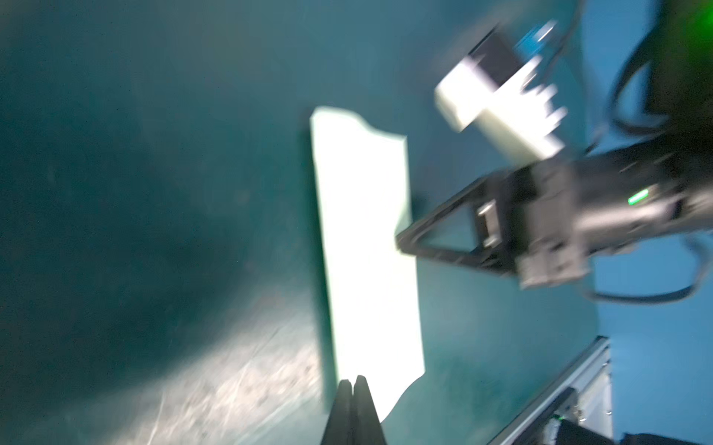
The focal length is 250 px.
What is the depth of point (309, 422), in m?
0.166
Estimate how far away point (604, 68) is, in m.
0.452
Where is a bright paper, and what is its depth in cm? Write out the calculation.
Location: (367, 250)
Edge pixels: (356, 114), (380, 419)
Size in the image = sqrt((380 - 356)**2 + (419 - 114)**2) = 306 px
Physical size ~ 22.4 cm
Depth = focal length * physical size / size in the image = 250 * 22.4 / 306 = 18.3 cm
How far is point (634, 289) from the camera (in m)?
0.446
